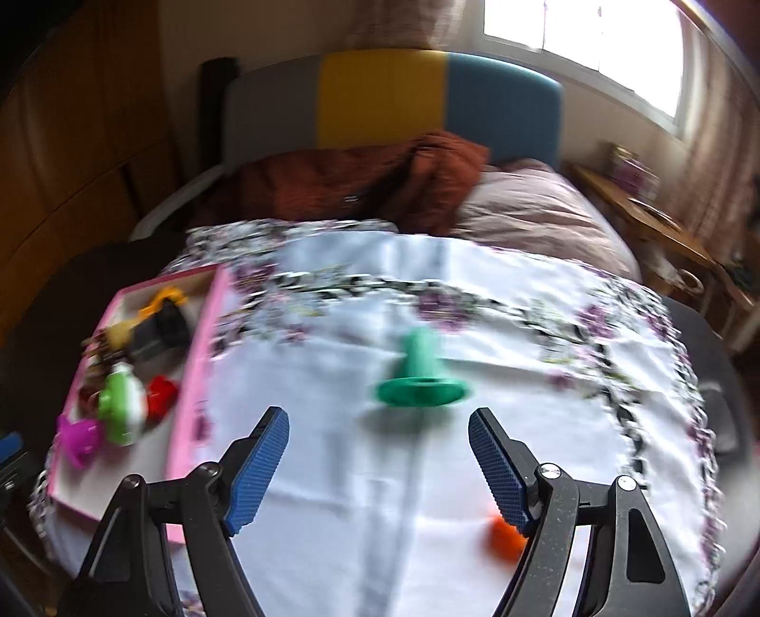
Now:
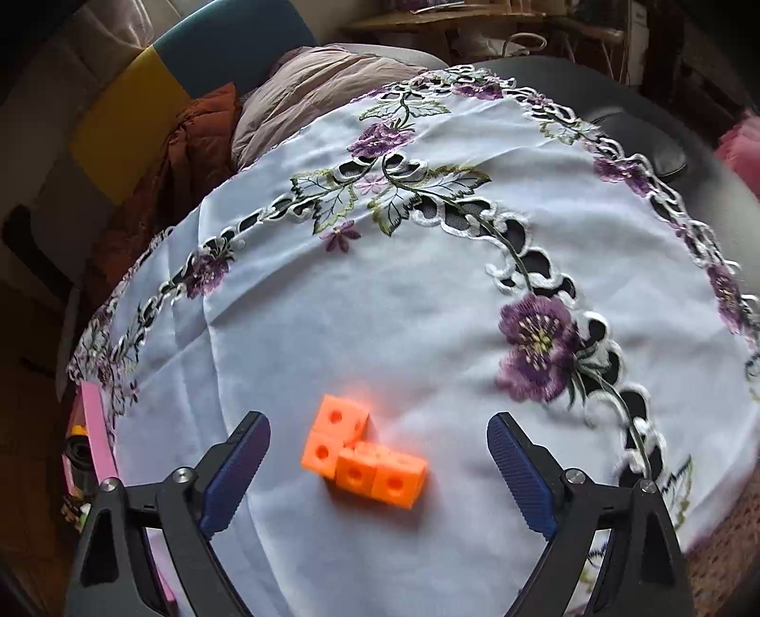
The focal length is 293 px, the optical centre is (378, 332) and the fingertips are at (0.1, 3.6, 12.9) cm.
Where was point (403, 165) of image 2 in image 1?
[604, 356]
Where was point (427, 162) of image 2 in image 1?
[616, 365]
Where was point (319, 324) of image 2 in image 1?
[528, 426]
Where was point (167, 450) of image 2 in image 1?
[318, 417]
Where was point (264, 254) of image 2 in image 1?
[501, 342]
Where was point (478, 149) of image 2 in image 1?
[643, 376]
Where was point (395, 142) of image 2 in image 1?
[603, 332]
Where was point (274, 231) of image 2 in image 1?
[512, 331]
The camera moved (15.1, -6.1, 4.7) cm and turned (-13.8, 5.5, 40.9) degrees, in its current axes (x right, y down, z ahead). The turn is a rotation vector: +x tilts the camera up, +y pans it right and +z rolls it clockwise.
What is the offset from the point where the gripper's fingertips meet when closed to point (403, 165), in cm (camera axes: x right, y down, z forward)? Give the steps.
In image 1: (604, 356)
Lens distortion: too large to triangulate
Estimated depth ≈ 21.7 cm
Right of the camera ≈ 2.1 cm
Down from the camera ≈ -14.1 cm
Offset = (right, down, depth) - fingertips = (2.1, -14.1, 21.7) - (0.1, 3.6, 12.9) = (2.0, -17.7, 8.8) cm
Would the fingertips close on that exact spot? no
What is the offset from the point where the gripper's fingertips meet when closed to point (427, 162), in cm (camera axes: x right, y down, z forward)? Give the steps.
In image 1: (616, 365)
Lens distortion: too large to triangulate
Estimated depth ≈ 21.1 cm
Right of the camera ≈ 4.1 cm
Down from the camera ≈ -14.1 cm
Offset = (right, down, depth) - fingertips = (4.1, -14.1, 21.1) - (0.1, 3.6, 12.9) = (4.0, -17.7, 8.2) cm
Would the fingertips close on that exact spot? no
